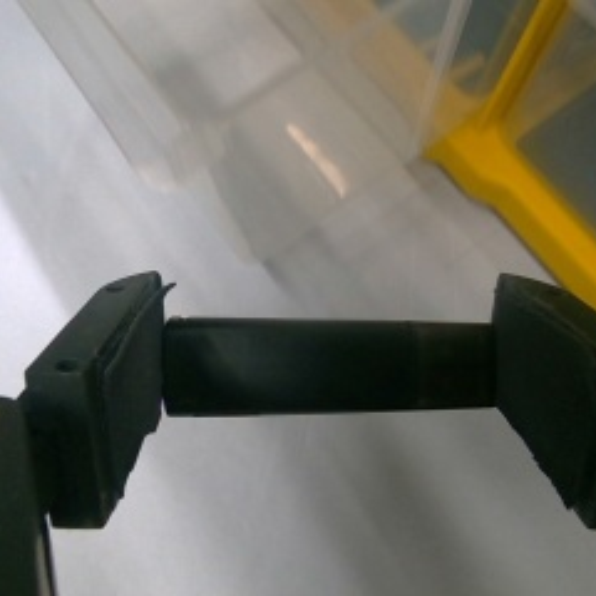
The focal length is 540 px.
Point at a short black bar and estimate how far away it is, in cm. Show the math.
Pixel: (252, 366)
Edges: (165, 366), (492, 366)
Apparent span = 492 - 165 = 327 px
Real span: about 5.7 cm
Distance from the camera = focal length * real span / apparent span = 540 * 5.7 / 327 = 9.4 cm
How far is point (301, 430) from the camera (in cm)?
18.0
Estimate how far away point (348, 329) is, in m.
0.09
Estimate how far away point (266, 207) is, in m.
0.14
